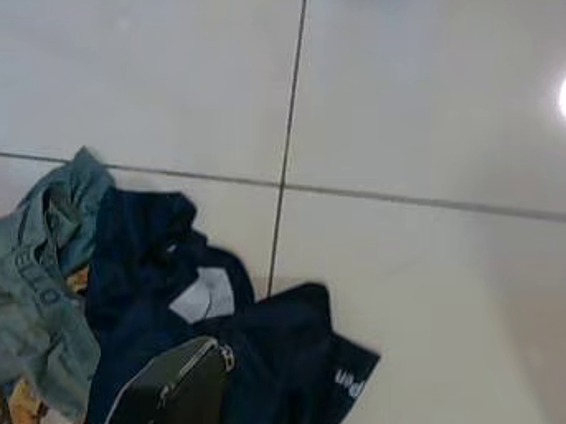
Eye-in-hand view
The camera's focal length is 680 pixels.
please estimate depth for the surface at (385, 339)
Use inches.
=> Approximately 27.2 in.
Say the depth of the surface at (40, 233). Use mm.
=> Looks like 749 mm.
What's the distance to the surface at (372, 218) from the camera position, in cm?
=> It's 70.4 cm away.
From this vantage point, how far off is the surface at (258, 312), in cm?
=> 67.9 cm, roughly.
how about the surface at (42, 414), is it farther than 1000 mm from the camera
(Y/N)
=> N
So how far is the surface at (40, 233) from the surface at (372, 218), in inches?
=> About 13.8 in apart.
